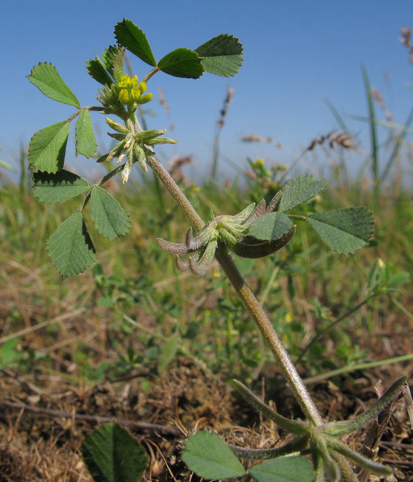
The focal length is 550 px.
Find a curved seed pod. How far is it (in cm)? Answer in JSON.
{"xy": [260, 245], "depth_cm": 9.1}
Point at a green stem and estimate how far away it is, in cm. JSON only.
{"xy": [245, 299], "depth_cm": 9.9}
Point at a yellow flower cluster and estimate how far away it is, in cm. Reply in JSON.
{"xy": [132, 90], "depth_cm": 9.5}
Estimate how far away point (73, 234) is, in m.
0.102
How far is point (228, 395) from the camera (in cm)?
14.5
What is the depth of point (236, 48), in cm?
10.2
